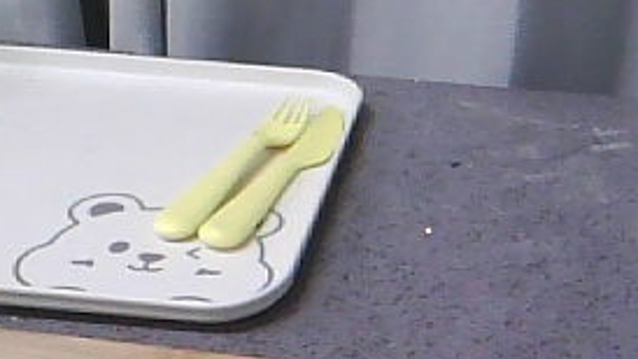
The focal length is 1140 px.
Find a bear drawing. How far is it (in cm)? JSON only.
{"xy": [105, 252], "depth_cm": 52.4}
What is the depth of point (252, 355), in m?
0.468
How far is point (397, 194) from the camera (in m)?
0.589
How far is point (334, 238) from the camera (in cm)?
55.0
